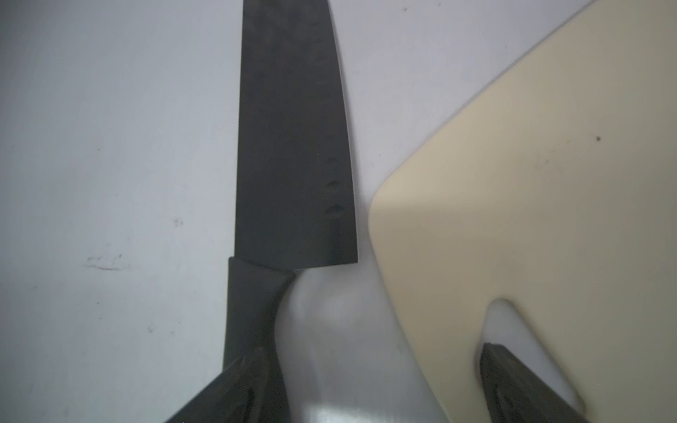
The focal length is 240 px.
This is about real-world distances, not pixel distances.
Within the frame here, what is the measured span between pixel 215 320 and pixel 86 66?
0.757 ft

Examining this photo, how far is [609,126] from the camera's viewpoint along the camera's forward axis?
0.325ft

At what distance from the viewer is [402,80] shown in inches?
5.18

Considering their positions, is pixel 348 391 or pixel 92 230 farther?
pixel 92 230

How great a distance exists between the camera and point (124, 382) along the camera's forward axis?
137 mm

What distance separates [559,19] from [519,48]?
0.022 metres

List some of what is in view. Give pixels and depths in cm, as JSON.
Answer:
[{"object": "knife", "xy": [293, 146], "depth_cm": 13.0}, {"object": "board", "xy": [531, 183], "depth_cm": 10.1}]

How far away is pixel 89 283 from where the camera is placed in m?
0.155

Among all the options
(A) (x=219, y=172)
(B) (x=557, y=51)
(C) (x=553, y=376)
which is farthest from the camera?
(A) (x=219, y=172)

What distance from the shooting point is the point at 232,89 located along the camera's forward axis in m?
0.158

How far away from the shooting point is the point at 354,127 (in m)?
0.132

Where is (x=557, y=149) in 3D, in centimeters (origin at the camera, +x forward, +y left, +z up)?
(10.2, -9.2, 2.6)

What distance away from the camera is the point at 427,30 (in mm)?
133

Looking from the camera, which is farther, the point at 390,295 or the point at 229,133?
the point at 229,133

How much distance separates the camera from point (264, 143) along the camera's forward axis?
0.443 feet

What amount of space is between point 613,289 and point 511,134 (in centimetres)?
6.7

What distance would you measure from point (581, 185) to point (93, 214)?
11.05 inches

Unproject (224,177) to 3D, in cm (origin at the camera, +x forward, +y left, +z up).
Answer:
(14.7, 7.3, 2.2)
